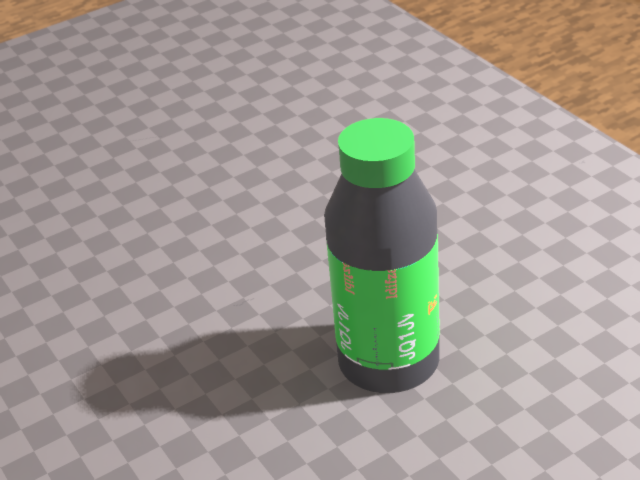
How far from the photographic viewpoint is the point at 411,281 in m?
0.479

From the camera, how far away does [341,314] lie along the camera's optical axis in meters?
0.501

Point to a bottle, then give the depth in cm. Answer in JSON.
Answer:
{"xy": [383, 260], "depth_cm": 46.9}

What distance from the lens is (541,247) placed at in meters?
0.586

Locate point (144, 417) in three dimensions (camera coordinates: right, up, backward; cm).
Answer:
(-7.8, -7.9, -51.7)

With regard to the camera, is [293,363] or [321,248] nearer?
[293,363]

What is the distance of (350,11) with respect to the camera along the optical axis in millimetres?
795

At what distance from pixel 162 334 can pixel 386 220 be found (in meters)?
0.150

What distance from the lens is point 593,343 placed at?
1.742ft

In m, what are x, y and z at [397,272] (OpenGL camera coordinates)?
(0.031, -0.013, -0.473)

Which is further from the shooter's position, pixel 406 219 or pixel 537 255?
pixel 537 255

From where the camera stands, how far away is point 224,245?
1.993 feet

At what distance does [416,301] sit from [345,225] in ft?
0.157

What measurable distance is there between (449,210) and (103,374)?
201 millimetres

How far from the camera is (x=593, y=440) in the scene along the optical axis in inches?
19.17

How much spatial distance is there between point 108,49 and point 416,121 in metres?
0.228

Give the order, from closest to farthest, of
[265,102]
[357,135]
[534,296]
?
[357,135], [534,296], [265,102]

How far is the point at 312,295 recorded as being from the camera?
572mm
